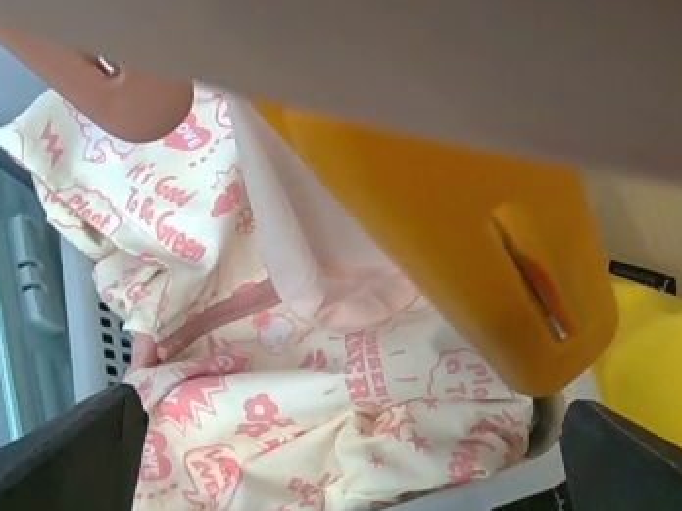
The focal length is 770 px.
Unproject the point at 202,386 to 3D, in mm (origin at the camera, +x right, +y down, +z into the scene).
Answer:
(-67, 64, 369)

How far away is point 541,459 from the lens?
12.73 inches

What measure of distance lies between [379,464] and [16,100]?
1.211 ft

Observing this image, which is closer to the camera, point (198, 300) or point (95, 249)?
point (198, 300)

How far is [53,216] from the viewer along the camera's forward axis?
0.456 meters

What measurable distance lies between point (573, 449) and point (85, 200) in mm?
368

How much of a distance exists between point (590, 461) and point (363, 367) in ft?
0.715

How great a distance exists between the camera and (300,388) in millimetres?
348

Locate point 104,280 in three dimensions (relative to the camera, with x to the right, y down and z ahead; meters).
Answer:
(-0.134, 0.015, 0.438)

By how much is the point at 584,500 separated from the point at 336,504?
24.5 cm

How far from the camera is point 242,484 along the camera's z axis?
366mm

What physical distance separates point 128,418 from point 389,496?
229 millimetres

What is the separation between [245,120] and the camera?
0.264 m

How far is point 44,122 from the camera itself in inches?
17.98

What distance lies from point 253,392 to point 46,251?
8.84 inches

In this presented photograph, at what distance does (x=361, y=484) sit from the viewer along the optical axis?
354 millimetres

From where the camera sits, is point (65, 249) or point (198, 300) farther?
point (65, 249)

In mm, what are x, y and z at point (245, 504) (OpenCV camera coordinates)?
(-45, 119, 359)

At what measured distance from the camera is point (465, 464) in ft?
1.095

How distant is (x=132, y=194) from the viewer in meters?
0.435
